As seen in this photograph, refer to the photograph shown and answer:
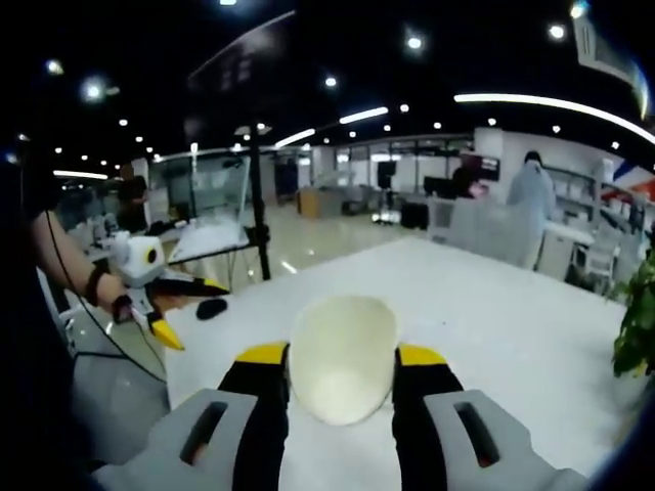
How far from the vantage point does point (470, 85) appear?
221.9 centimetres

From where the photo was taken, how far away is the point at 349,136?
545.4cm

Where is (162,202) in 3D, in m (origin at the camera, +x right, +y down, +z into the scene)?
(-4.557, -1.217, 4.162)

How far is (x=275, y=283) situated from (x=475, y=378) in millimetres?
609

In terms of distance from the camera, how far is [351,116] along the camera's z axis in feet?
13.58

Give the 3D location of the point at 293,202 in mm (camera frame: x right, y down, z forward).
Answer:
(-1268, -1322, 5932)

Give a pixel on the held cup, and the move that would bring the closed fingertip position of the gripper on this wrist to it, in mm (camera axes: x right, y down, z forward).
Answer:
(342, 358), offset (-9, 5, -18)

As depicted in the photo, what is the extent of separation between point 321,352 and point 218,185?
6.15m

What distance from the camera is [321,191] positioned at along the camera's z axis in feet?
16.94

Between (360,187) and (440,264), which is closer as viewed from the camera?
(440,264)

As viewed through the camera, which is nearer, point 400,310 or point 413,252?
point 400,310

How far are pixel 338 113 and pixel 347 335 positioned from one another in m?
5.19

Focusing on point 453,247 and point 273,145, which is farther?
point 273,145

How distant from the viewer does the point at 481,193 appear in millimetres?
2326

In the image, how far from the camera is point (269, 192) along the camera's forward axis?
573.8 centimetres

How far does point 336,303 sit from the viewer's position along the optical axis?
13.0 centimetres

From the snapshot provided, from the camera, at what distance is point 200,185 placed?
187.18 inches

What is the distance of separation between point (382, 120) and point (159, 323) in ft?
19.50
